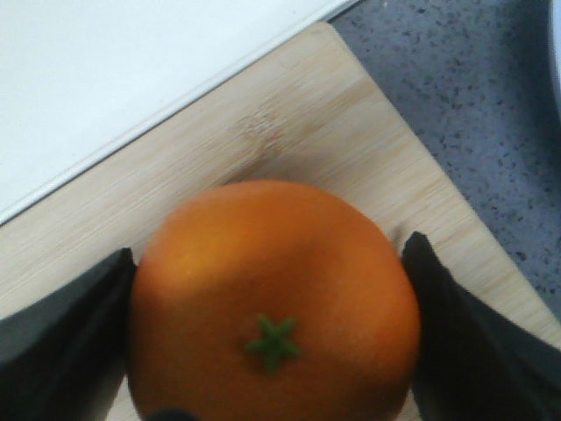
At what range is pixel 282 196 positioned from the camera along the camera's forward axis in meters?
0.10

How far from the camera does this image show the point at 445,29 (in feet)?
0.55

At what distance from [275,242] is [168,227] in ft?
0.09

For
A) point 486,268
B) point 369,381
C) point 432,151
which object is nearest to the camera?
point 369,381

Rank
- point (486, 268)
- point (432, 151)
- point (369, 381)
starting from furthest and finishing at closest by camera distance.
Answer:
1. point (432, 151)
2. point (486, 268)
3. point (369, 381)

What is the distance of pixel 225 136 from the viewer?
153 millimetres

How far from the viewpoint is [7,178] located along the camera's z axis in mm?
169

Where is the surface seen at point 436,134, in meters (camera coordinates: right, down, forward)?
(0.058, -0.021, 0.160)

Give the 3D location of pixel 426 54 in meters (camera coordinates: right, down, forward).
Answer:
(0.056, -0.052, 0.166)

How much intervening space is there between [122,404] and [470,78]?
166 millimetres

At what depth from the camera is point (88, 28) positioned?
0.587ft

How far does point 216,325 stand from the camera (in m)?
0.08

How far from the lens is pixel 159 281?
91 millimetres

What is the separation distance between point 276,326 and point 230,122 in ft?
0.29

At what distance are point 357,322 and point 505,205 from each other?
97 millimetres

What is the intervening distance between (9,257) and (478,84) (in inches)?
7.08

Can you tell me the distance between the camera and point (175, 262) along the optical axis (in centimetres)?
9.1

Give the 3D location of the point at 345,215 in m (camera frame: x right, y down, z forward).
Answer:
(0.015, 0.006, 0.098)

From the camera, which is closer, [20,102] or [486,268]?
[486,268]

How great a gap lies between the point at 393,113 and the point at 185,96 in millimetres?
76

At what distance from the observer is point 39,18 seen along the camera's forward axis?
182 millimetres

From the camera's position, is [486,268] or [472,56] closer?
[486,268]

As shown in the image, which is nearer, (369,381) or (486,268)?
(369,381)
